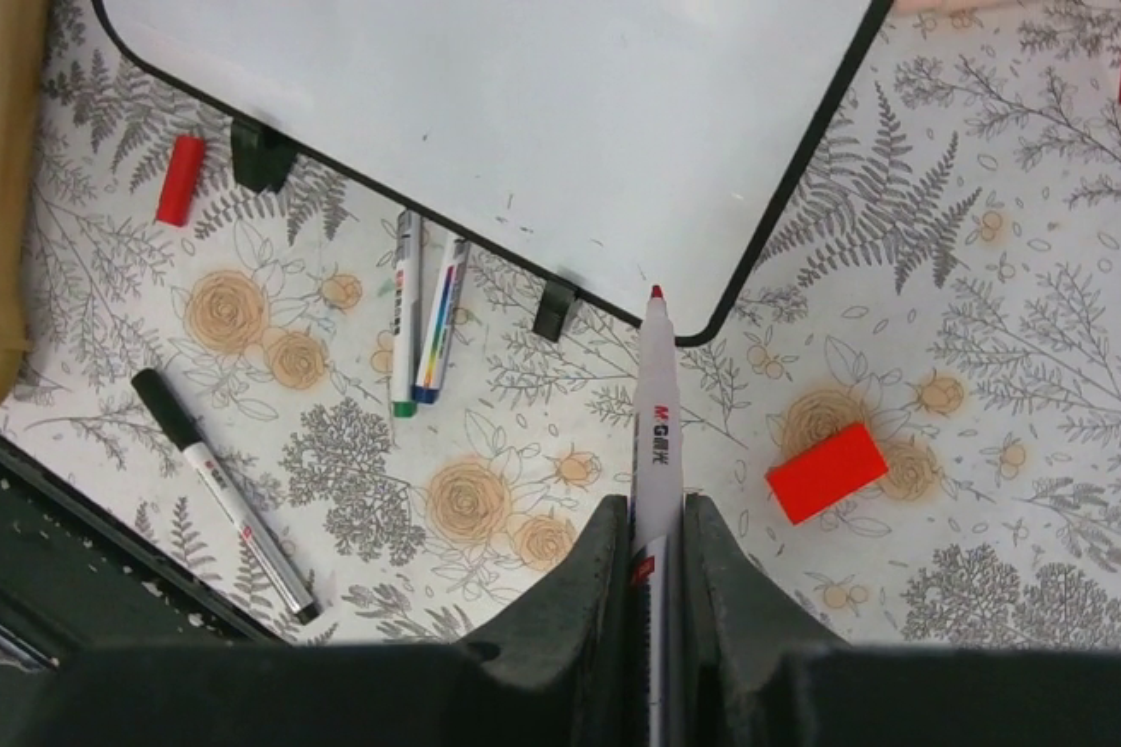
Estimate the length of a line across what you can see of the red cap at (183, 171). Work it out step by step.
Real span ≈ 4.2 cm
Edge pixels: (169, 222), (193, 135)
Apparent span = √((193 - 169)² + (222 - 135)²) = 90 px
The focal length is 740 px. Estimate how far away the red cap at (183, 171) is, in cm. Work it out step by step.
Distance from the camera = focal length · real span / apparent span = 740 · 4.2 / 90 = 34.5 cm
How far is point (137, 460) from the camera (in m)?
0.35
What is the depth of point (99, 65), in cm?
34.6
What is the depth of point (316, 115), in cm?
30.6
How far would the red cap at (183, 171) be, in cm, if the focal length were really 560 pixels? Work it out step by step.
Distance from the camera = focal length · real span / apparent span = 560 · 4.2 / 90 = 26.1 cm
